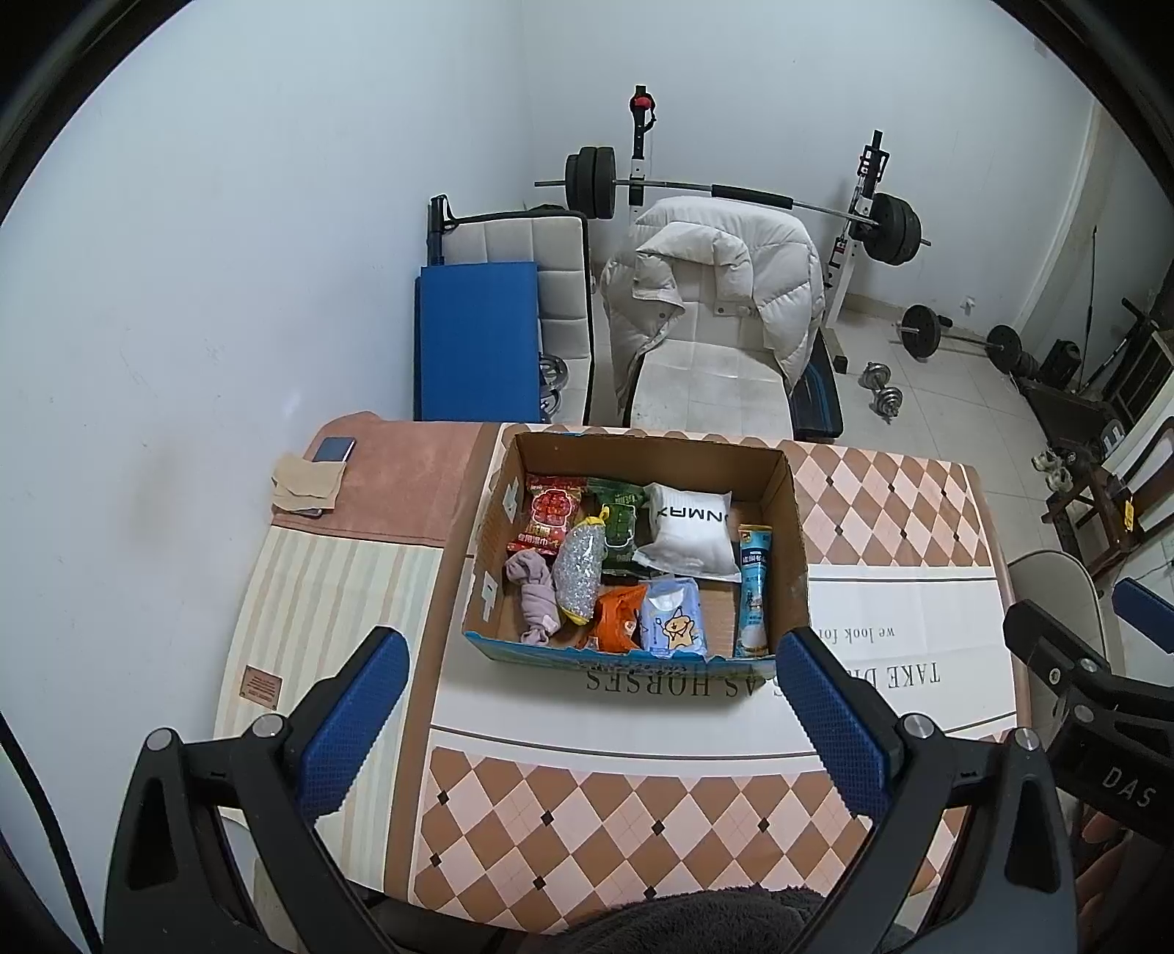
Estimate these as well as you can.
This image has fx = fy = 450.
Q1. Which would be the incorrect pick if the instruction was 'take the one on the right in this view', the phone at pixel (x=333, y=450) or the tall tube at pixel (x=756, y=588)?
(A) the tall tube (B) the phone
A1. B

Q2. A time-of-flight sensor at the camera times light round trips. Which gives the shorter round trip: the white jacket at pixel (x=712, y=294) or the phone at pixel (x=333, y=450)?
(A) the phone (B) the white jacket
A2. A

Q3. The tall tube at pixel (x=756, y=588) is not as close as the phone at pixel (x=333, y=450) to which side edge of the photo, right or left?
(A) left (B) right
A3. A

